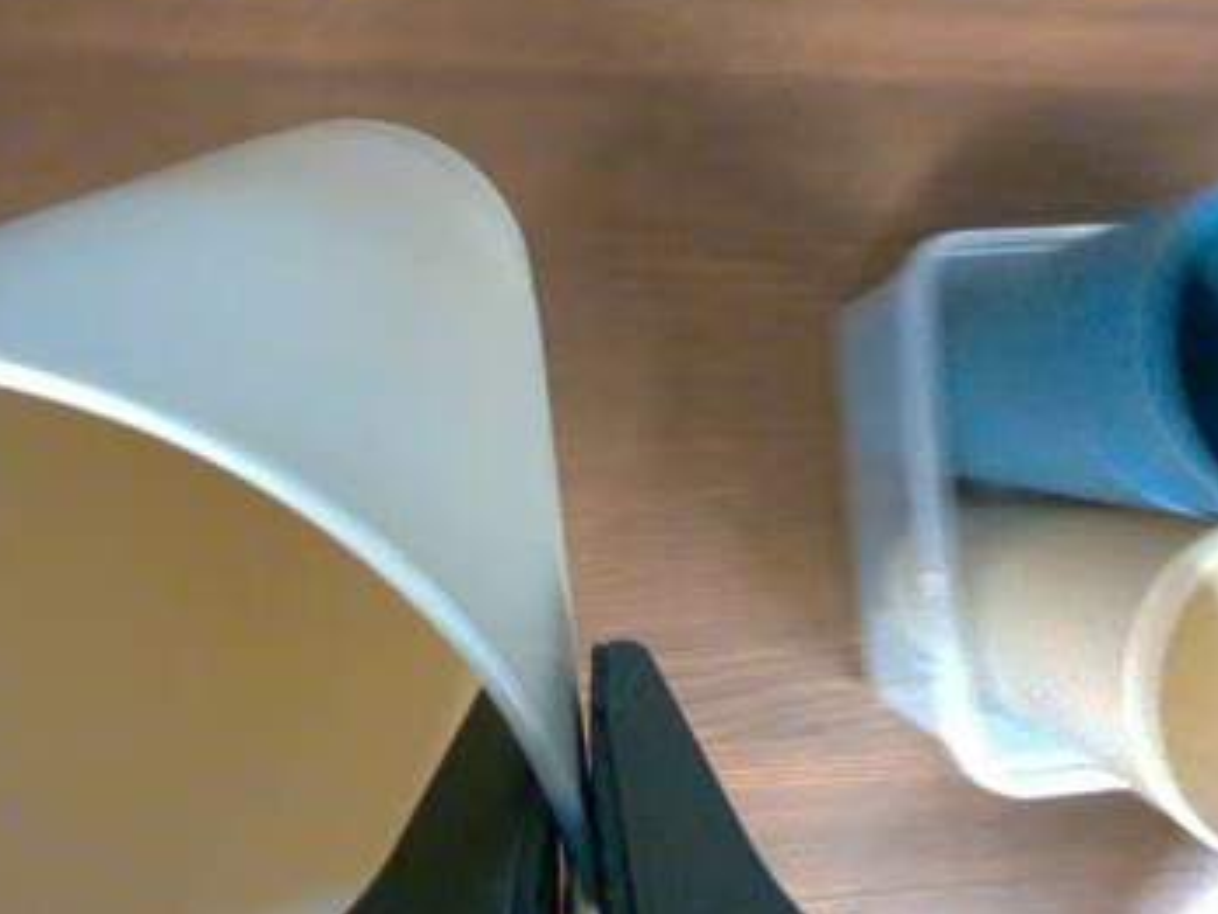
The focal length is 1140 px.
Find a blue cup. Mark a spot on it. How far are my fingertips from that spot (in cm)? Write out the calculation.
Where the fingertips would meet: pixel (571, 702), depth ~ 9.5 cm
Blue cup: pixel (1121, 383), depth ~ 29.1 cm
Forward = object depth - fingertip depth = 29.1 - 9.5 = 19.6 cm
Right of the fingertips ~ 13.9 cm
Down from the fingertips ~ -1.2 cm
Straight-line distance = sqrt(forward**2 + right**2 + down**2) = sqrt(19.6**2 + 13.9**2 + (-1.2)**2) = 24.1 cm
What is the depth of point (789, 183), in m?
0.481
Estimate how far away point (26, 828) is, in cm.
12.1
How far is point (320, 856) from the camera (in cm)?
12.6
